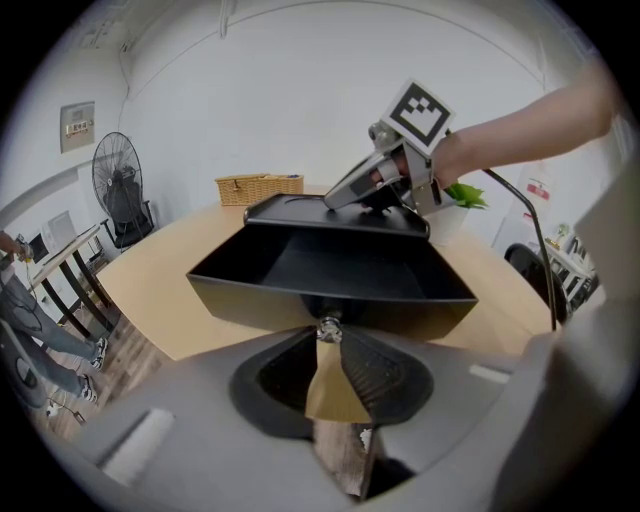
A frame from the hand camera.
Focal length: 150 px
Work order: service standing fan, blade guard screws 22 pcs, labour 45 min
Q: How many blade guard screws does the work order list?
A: 22 pcs
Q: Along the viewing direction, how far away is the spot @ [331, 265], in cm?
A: 20.9
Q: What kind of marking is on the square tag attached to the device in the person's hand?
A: It has a black and white blocky pattern, like a printed visual marker.
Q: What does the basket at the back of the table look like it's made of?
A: Woven wicker or rattan
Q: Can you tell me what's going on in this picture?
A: A hand holding a gripper device with a square tag reaches over a dark open container on a wooden table, in a white-walled room with a standing fan and another person at the left.
